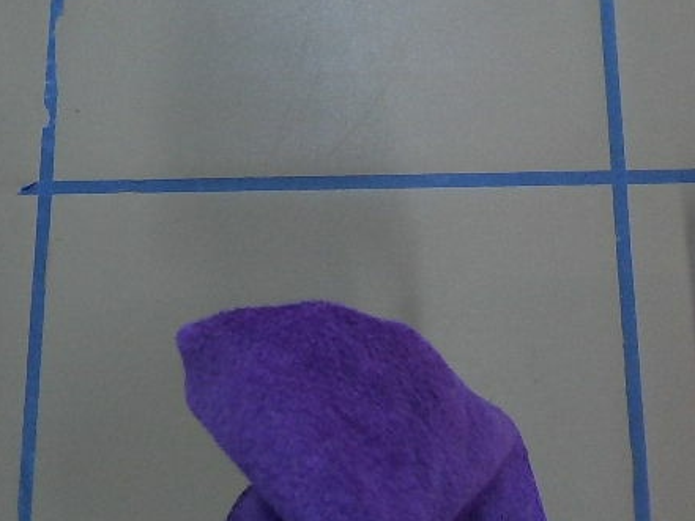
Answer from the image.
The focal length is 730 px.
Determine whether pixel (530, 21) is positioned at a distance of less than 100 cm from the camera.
Yes

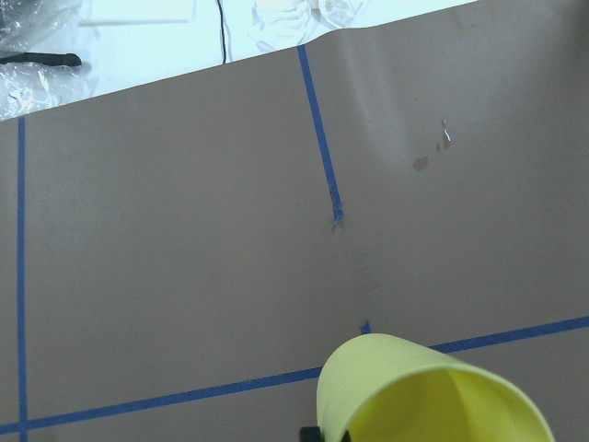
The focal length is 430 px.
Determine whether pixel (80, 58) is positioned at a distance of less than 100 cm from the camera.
Yes

